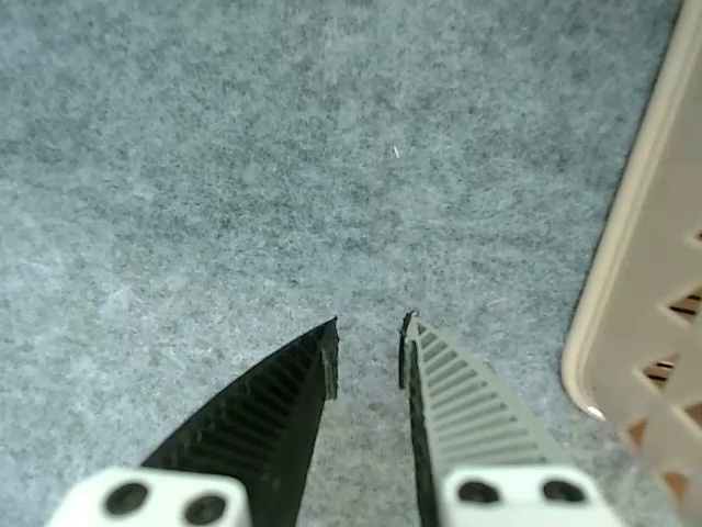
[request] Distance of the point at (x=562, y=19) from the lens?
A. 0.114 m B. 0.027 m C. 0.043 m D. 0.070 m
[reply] A.
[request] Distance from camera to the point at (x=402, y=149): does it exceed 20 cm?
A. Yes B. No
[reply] B.
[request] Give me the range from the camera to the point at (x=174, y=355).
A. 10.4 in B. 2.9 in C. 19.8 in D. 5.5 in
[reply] D.
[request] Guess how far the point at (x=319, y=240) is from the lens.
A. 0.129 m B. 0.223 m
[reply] A.
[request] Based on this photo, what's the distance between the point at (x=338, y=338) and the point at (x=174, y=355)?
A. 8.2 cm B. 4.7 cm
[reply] B.
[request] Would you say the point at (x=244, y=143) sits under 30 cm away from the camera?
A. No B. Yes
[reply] B.
